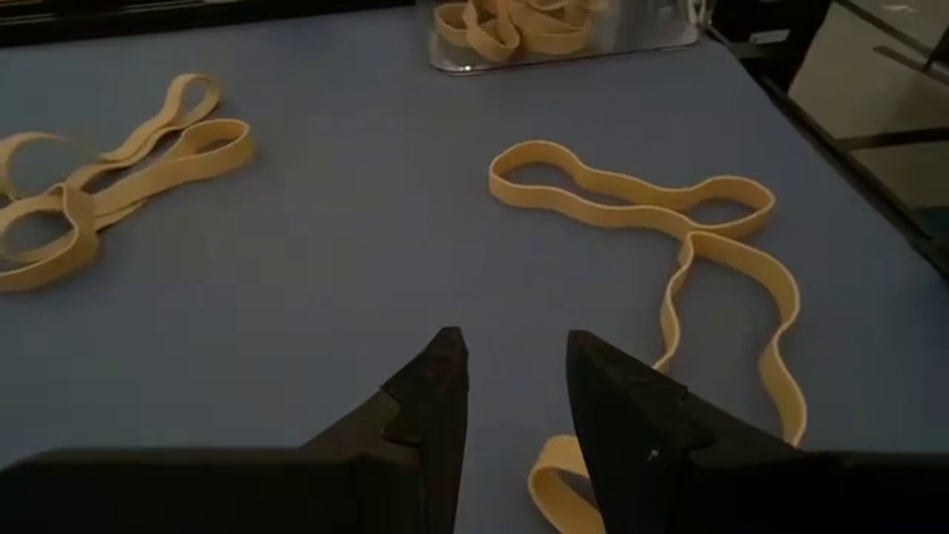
Operator: how much further does the gripper need to advance to be level with the strip at [657, 206]
Round it. Spell it out.
Robot: fifteen centimetres
Operator: Does the ray from the fingers go within 4 centimetres of the strip at [657, 206]?
Robot: nope
